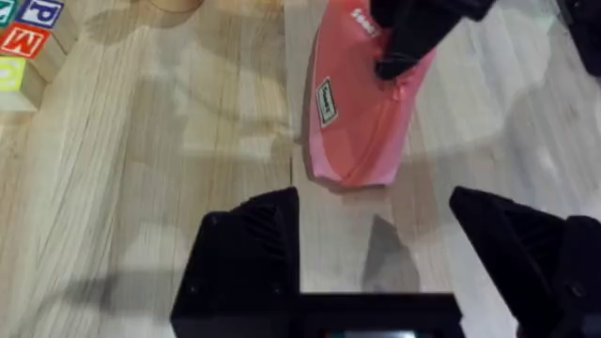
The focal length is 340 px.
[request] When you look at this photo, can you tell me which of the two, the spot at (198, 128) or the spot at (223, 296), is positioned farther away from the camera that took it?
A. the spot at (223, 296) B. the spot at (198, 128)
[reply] B
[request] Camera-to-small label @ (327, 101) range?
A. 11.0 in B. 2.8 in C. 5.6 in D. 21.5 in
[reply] A
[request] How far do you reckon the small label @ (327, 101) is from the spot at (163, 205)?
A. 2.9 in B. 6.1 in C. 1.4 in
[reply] B
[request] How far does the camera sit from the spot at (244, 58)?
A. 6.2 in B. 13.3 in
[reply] B
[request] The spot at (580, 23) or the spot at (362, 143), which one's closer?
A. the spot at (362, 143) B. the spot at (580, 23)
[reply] A
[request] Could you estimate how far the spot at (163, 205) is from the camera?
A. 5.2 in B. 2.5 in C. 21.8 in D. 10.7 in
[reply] D
